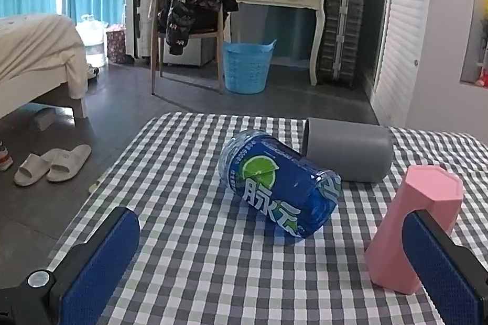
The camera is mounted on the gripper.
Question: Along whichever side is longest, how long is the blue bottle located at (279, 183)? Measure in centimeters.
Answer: That's around 12.3 centimeters.

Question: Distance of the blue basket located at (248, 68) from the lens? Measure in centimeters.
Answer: It's 207.6 centimeters away.

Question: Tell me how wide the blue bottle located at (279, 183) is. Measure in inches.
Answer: Approximately 2.6 inches.

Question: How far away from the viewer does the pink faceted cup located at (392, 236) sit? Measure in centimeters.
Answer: 22.3 centimeters.

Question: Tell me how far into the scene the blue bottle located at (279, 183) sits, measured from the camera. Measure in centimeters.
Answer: It's about 27.6 centimeters away.

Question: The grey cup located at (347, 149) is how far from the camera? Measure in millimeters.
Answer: It's roughly 348 millimeters from the lens.

